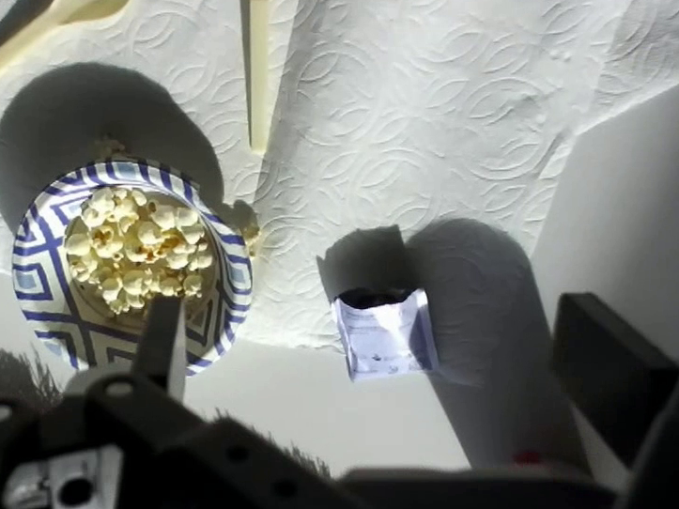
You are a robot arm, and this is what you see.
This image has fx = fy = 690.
What's the straight distance from point 303,273 over to the pale yellow fork at 259,38?

~6.0 inches

Can you tell if the pale yellow fork at 259,38 is more than 10 inches away from the camera?

yes

From the camera, how far is point 239,53?

~16.0 inches

If I'm looking through this camera, how far away is point 12,342?

~18.6 inches

Find the distance between point 361,60 and the camera.

~16.0 inches

For this image, determine the depth of point 303,273.

~18.0 inches

How much distance separates the camera from point 124,108?

~16.3 inches

